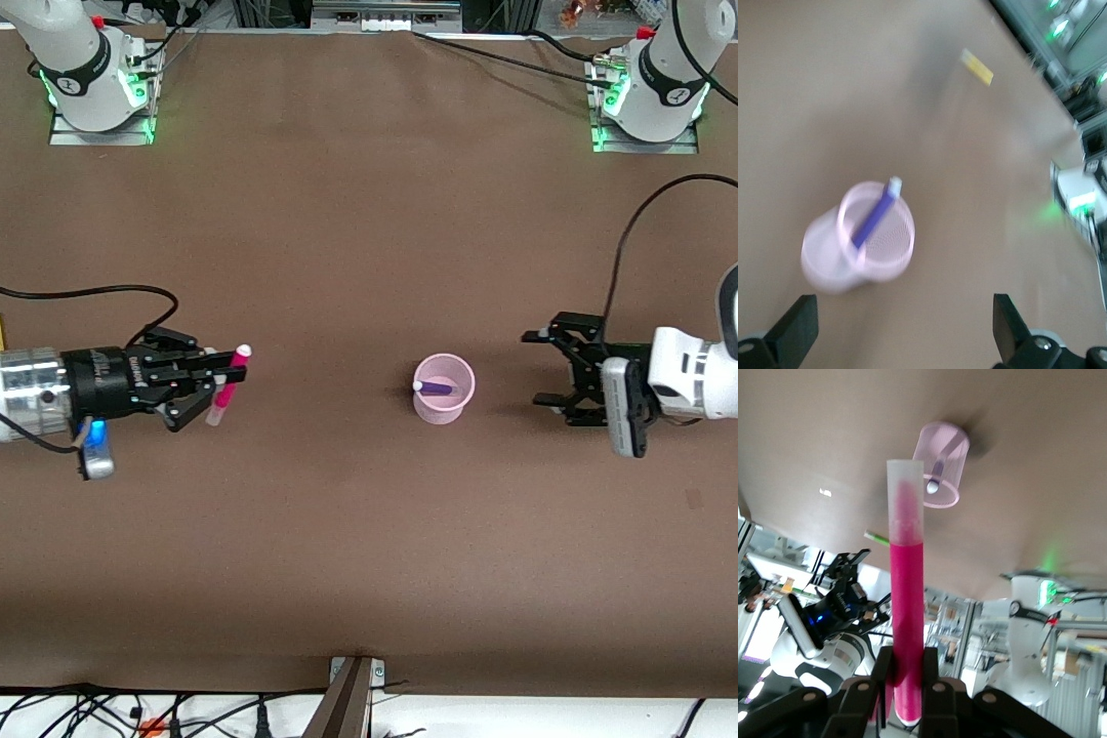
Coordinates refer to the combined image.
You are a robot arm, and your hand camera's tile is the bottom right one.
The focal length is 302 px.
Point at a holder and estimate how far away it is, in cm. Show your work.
Pixel: (941, 464)
Opposite edges: (929, 507), (947, 422)
Apparent size = sqrt((947 - 929)^2 + (507 - 422)^2) = 87 px
Real size ≈ 13.1 cm
Distance from the camera = focal length * real size / apparent size = 302 * 13.1 / 87 = 45.5 cm
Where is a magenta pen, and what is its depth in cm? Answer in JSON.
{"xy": [906, 602], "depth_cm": 12.9}
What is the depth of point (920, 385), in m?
0.383
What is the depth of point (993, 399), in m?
0.374
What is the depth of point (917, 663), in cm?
13.8
